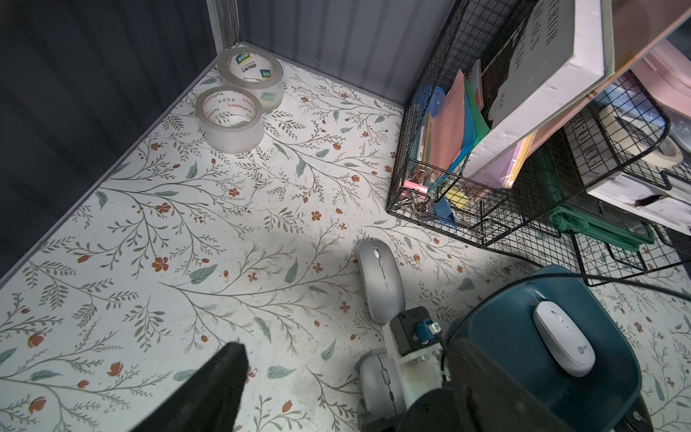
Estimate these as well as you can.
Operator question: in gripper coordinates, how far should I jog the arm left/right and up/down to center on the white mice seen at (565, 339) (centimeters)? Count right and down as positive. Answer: [32.2, 22.3]
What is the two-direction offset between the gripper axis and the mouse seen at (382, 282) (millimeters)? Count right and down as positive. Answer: [52, 138]
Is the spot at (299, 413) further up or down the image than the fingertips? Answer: Down
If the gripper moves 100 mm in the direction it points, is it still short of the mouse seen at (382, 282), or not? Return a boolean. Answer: True
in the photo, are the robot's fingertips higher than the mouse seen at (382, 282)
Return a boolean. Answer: False
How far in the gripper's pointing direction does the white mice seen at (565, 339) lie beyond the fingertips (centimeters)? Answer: 17.6
